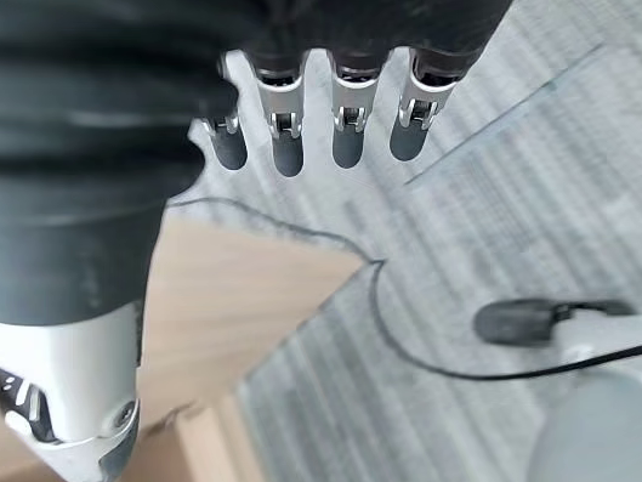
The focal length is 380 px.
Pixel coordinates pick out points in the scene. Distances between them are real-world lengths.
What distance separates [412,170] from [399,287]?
0.19 meters

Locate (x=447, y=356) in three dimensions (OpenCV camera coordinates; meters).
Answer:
(0.192, 0.178, 0.611)

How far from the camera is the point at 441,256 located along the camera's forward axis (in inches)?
24.73

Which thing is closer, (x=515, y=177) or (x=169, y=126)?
(x=169, y=126)

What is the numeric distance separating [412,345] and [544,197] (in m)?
0.29

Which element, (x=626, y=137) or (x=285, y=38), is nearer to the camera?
(x=285, y=38)

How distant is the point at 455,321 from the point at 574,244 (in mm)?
186

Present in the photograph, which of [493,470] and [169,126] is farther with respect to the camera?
[493,470]

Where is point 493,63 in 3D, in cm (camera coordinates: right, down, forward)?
(26.0, -27.1, 62.8)

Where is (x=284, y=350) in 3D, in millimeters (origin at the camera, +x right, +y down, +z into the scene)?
(-72, 212, 734)

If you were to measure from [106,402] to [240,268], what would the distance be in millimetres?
318

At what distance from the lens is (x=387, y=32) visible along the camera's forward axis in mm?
77

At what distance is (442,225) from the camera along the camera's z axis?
0.63 meters

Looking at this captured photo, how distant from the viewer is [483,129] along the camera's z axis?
0.62 metres

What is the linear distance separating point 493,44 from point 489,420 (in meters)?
0.57

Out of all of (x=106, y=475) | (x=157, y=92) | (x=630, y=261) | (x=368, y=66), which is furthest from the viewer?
(x=630, y=261)

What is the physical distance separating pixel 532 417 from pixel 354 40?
24.50 inches

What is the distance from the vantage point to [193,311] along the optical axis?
1.290ft

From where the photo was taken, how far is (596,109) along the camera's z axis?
1.862 ft

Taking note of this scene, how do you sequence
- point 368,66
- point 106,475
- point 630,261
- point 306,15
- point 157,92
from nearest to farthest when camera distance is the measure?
point 157,92 < point 306,15 < point 106,475 < point 368,66 < point 630,261

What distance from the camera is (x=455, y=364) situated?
605mm

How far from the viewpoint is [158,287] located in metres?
0.32

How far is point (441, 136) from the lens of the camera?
0.65 meters
